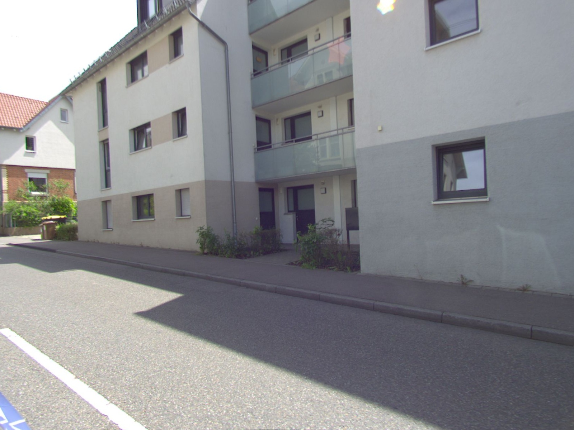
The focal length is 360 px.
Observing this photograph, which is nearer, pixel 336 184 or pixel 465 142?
pixel 465 142

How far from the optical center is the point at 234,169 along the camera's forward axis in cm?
1318

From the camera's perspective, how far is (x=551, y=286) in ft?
19.1

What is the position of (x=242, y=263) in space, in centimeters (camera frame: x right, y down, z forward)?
(-121, 127, 961)

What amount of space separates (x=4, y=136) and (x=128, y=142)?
18882 millimetres

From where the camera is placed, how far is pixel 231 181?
1283 cm

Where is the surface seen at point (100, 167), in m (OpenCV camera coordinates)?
(-9.13, -2.24, 17.15)

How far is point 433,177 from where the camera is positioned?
22.7 ft

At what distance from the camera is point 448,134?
674 cm

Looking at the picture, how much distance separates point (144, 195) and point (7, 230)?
18.1 metres

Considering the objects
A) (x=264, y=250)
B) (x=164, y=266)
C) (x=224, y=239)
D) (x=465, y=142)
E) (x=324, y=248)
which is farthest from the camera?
(x=264, y=250)

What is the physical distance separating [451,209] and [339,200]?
6501 mm

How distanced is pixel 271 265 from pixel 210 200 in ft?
13.8

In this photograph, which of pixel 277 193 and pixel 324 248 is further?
pixel 277 193

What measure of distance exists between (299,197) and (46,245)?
39.7ft

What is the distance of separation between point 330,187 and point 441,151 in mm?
6404

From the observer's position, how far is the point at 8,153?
2677 centimetres

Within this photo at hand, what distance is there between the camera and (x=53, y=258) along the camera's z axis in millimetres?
12389

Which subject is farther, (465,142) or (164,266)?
(164,266)

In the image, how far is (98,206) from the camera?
1724 centimetres

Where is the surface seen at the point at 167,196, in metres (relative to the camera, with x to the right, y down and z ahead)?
(-4.55, -0.68, 13.43)

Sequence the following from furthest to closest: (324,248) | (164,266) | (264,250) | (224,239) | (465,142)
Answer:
(264,250)
(224,239)
(164,266)
(324,248)
(465,142)

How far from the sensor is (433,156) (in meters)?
6.92
